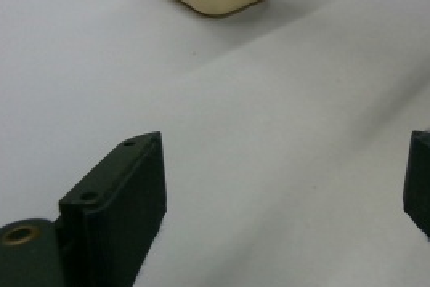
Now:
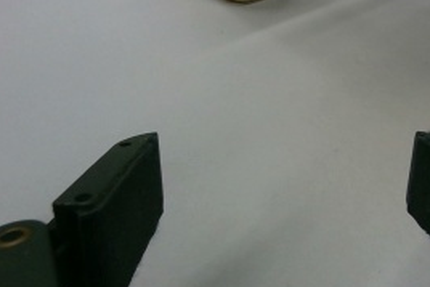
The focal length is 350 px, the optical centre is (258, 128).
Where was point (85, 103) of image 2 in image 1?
[45, 146]
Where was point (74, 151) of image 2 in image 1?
[32, 205]
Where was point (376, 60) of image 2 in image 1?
[358, 75]
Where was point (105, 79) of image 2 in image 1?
[66, 115]
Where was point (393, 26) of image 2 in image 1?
[376, 35]
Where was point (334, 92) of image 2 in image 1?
[315, 115]
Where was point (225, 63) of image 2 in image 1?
[199, 88]
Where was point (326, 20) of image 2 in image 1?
[306, 31]
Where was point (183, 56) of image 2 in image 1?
[153, 83]
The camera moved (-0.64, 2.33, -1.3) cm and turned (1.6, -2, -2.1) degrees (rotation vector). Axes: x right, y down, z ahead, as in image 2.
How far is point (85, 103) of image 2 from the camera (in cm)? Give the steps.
Match in image 1: (45, 146)
Lens distortion: small
Without the rotation = (45, 146) rotated by (-1.6, 2, 2.1) degrees = (60, 148)
Parallax in y = 148 - 103 = 45 px
Pixels from centre = 148 - 128 = 20 px
Depth = (focal length * move down - pixels from centre * move ahead) / parallax = (350 * 2.33 - 20 * (-1.3)) / 45 = (815.5 - (-26)) / 45 = 841.5 / 45 = 18.7 cm
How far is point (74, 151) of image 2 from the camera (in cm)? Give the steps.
Match in image 1: (32, 205)
Lens distortion: small
Without the rotation = (32, 205) rotated by (-1.6, 2, 2.1) degrees = (45, 206)
Parallax in y = 206 - 151 = 55 px
Pixels from centre = 206 - 128 = 78 px
Depth = (focal length * move down - pixels from centre * move ahead) / parallax = (350 * 2.33 - 78 * (-1.3)) / 55 = (815.5 - (-101.4)) / 55 = 916.9 / 55 = 16.7 cm
